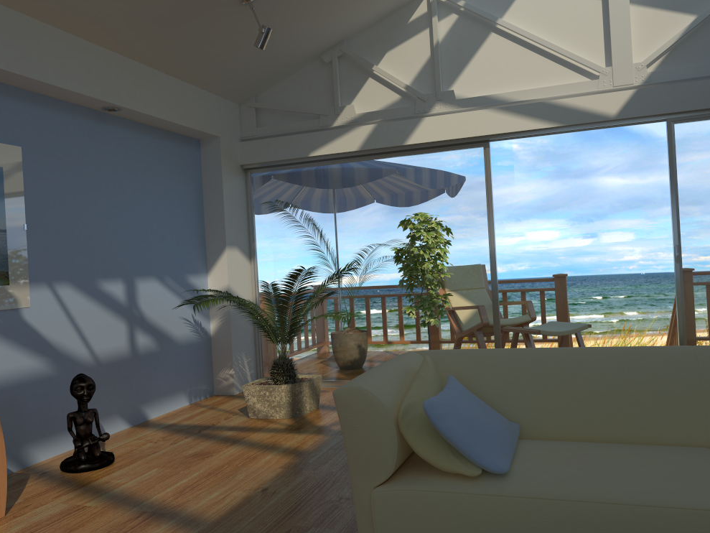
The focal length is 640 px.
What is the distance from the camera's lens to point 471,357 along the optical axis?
8.97ft

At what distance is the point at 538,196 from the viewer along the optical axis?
36.7 feet

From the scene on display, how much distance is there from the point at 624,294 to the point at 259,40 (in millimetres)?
8584

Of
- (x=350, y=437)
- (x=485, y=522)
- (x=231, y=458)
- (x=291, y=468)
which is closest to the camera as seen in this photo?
(x=485, y=522)

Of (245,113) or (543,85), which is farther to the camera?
(245,113)

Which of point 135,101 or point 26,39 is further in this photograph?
point 135,101

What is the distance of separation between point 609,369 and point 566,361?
17 centimetres

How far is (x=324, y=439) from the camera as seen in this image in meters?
3.87

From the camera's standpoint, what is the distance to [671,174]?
455 centimetres

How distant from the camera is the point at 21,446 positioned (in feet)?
11.9

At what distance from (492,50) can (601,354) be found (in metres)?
3.20

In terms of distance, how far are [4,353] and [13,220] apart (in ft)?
2.46

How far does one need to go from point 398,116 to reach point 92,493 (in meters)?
3.55

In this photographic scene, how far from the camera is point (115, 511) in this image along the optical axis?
2896mm

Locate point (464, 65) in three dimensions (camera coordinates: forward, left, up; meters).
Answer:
(5.09, -0.88, 1.62)

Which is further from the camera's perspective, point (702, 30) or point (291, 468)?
point (702, 30)

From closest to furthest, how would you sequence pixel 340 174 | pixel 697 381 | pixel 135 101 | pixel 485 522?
pixel 485 522 → pixel 697 381 → pixel 135 101 → pixel 340 174

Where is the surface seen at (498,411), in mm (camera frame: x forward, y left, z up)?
(2560, -578, -585)

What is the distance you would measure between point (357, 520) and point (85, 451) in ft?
8.03

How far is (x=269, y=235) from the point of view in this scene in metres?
5.75

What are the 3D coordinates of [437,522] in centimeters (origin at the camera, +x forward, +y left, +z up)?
(199, -26, -80)

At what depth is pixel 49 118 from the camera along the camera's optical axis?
13.0 ft

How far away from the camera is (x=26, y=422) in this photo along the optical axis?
3682 mm
